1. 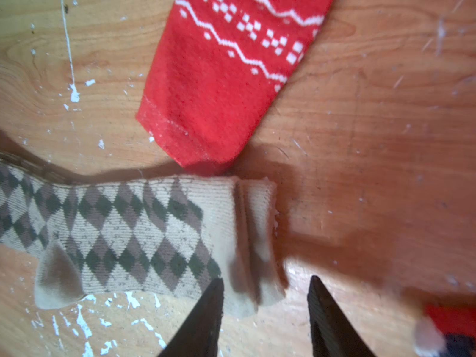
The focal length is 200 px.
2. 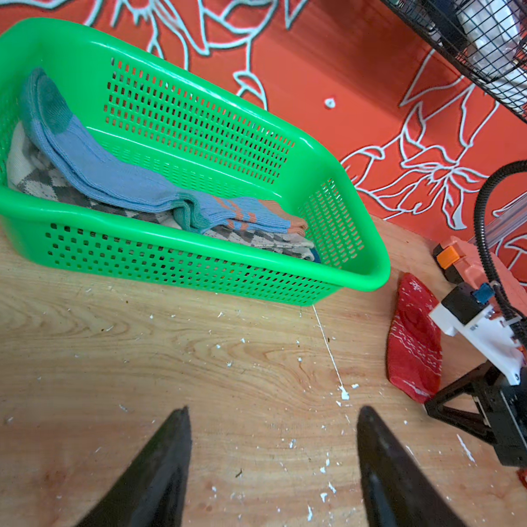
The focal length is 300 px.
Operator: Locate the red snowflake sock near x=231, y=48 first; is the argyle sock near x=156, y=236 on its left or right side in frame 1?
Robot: left
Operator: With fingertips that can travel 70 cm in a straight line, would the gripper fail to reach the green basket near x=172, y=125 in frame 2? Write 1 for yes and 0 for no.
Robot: 0
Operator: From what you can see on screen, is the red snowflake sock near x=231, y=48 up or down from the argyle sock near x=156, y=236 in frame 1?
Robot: up
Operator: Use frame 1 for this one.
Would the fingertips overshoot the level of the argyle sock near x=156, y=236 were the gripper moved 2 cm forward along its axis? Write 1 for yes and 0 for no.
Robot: 0
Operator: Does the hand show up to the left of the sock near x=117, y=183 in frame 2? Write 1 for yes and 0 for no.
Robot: 0
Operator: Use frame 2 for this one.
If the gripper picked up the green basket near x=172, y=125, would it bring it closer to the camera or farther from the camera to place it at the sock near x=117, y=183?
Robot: closer
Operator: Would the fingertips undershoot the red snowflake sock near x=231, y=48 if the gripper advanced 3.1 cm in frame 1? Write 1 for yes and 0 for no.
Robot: 1
